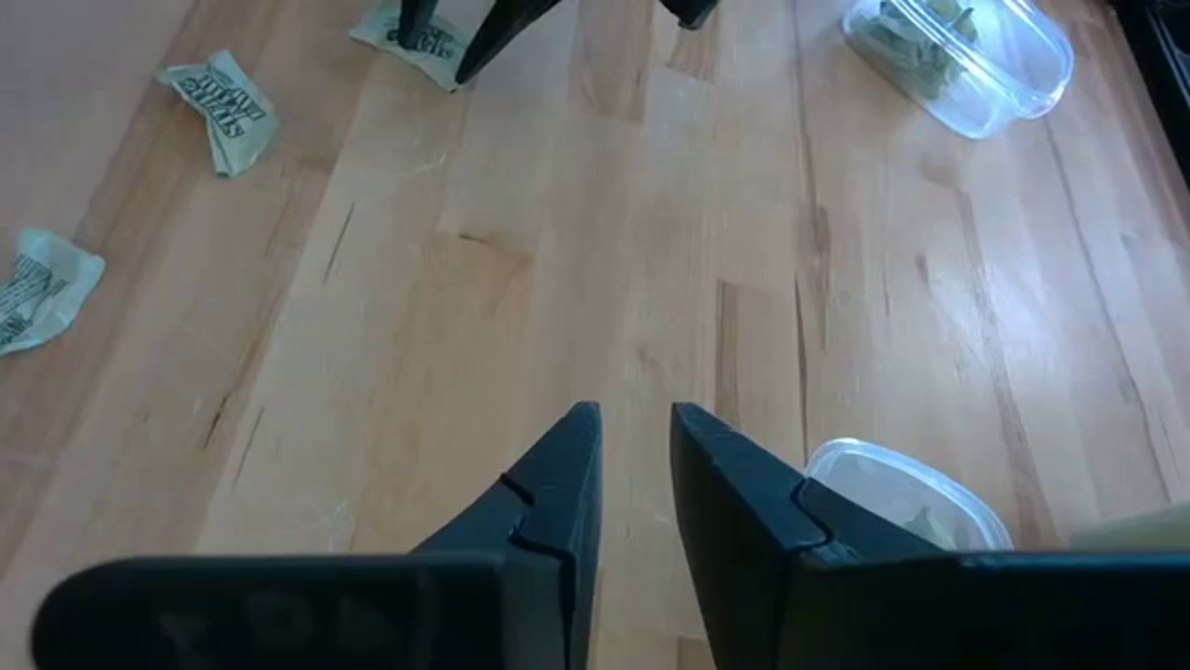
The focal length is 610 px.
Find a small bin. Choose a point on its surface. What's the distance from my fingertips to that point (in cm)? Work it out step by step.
Where the fingertips would meet: at (651, 435), depth ≈ 10.9 cm
Small bin: at (977, 54), depth ≈ 36.2 cm
Ahead = object depth − fingertip depth = 36.2 − 10.9 = 25.3 cm
Right of the fingertips ≈ 22.2 cm
Down from the fingertips ≈ -18.6 cm
Total distance = √(ahead² + right² + down²) = √(25.3² + 22.2² + (-18.6)²) = 38.5 cm
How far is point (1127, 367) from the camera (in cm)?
35.6
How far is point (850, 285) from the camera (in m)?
0.32
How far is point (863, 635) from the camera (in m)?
0.05
